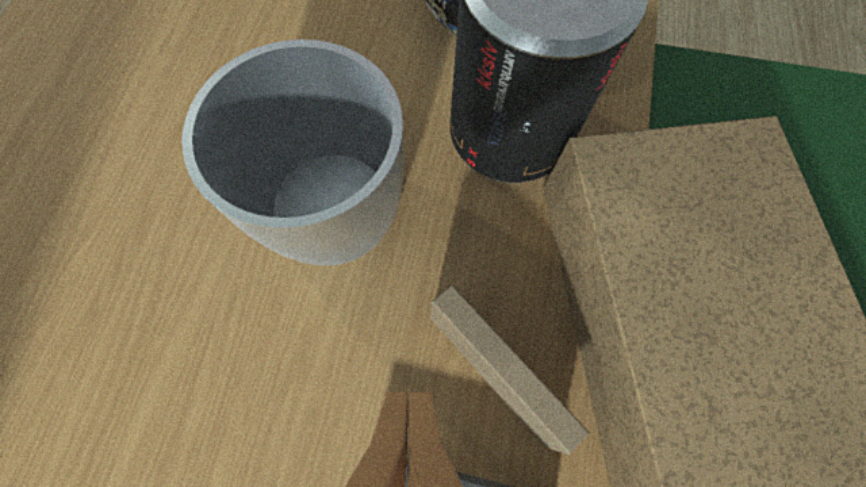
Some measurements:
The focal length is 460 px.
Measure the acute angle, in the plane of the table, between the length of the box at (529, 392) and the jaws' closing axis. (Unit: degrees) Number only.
48
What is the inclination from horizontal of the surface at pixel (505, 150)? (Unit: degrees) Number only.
90
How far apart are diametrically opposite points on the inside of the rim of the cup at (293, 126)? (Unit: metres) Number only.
0.081
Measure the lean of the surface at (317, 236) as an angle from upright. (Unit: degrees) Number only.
1
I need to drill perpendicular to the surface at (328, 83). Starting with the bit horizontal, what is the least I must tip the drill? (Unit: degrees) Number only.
2
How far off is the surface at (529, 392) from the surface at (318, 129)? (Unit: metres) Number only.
0.175
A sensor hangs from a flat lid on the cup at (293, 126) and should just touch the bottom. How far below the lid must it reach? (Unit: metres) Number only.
0.078
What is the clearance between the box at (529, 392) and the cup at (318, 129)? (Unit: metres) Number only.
0.042
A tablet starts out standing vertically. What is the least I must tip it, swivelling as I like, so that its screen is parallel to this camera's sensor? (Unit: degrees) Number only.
70
